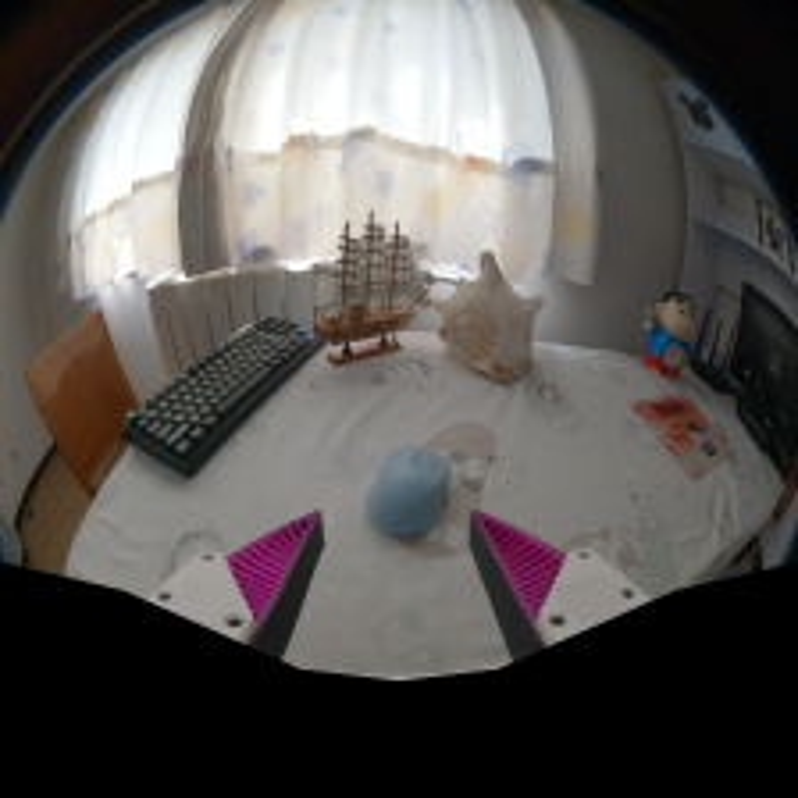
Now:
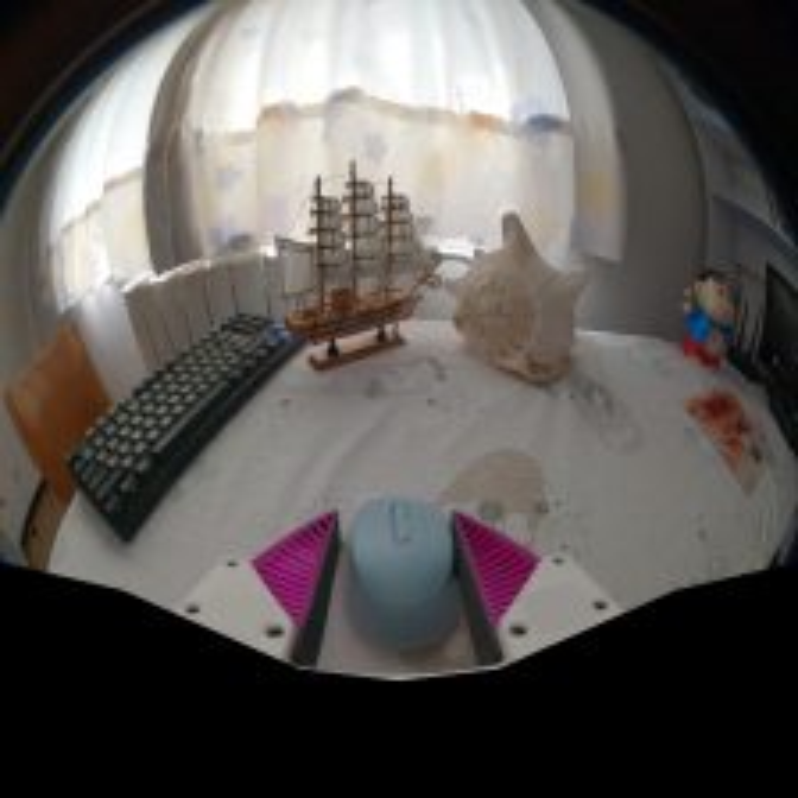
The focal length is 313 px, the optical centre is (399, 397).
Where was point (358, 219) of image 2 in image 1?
[372, 253]
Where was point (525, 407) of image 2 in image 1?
[488, 397]
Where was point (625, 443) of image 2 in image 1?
[565, 425]
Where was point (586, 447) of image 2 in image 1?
[531, 425]
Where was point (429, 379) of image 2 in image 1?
[418, 374]
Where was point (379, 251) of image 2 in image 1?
[386, 278]
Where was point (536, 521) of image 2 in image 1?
[488, 466]
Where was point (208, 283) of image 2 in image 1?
[231, 288]
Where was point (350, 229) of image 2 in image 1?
[366, 261]
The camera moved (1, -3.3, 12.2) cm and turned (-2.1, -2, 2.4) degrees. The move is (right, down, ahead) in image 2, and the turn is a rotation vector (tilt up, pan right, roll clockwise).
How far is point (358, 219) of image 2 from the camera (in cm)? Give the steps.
Same point in image 1: (372, 253)
Lens distortion: too large to triangulate
Estimated depth ~ 28.6 cm
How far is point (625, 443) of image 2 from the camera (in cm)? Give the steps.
Same point in image 1: (565, 425)
Lens distortion: too large to triangulate
Estimated depth ~ 25.5 cm
